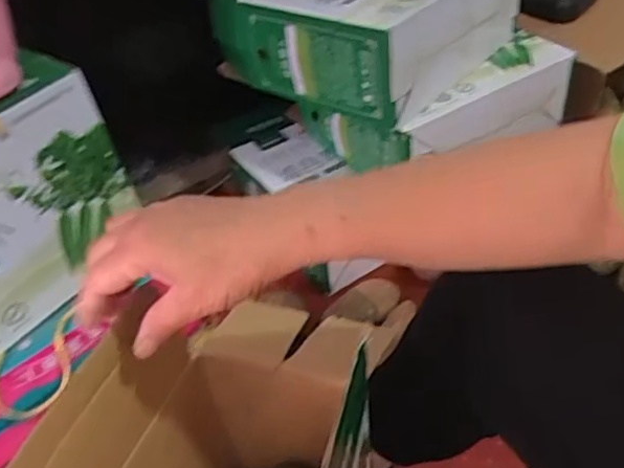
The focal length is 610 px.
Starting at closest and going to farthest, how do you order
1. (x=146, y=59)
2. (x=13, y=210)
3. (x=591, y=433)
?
(x=591, y=433), (x=13, y=210), (x=146, y=59)

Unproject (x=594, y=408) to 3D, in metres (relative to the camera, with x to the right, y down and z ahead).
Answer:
(0.226, 0.140, 0.472)

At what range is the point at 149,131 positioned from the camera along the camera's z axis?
150.6 centimetres

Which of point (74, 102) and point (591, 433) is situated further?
point (74, 102)

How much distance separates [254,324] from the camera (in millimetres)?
496

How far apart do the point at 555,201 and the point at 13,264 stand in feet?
2.190

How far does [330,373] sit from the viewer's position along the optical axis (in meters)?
0.482

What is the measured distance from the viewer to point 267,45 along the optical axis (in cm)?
87.5

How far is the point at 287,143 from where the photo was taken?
3.541 ft

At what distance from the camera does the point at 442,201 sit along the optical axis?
12.85 inches

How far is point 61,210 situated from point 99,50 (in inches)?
26.73

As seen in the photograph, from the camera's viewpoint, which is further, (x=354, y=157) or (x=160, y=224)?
(x=354, y=157)

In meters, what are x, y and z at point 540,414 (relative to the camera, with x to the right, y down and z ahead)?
(0.186, 0.146, 0.484)

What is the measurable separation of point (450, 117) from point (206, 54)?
67.8 centimetres

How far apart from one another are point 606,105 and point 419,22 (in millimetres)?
598

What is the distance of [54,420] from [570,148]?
1.064ft

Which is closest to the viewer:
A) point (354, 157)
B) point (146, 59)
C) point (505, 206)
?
point (505, 206)

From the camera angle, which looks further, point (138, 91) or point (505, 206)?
point (138, 91)

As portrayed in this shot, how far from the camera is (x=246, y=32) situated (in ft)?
2.910

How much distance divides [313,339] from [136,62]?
1053mm

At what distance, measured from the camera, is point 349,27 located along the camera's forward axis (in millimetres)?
757

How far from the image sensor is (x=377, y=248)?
0.340m

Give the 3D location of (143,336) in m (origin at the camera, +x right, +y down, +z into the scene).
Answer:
(-0.096, 0.059, 0.369)
